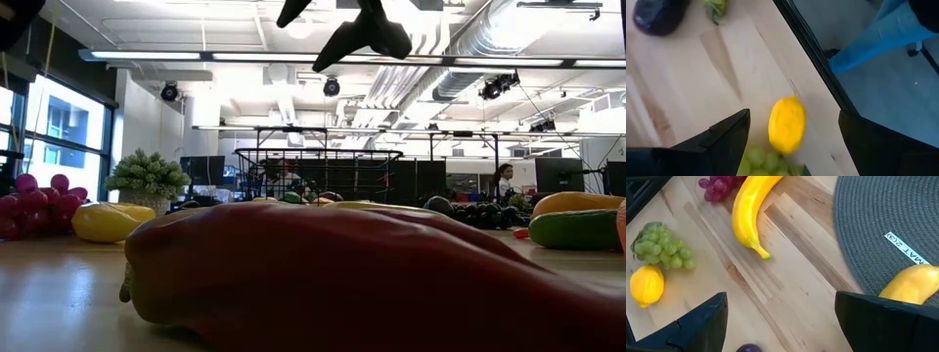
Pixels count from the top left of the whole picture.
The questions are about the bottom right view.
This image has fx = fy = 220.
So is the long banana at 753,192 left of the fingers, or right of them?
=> left
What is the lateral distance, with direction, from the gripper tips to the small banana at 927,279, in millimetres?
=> 150 to the right
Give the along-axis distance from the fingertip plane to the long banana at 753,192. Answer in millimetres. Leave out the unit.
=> 242
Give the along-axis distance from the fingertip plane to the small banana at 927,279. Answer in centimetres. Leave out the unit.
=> 9.7
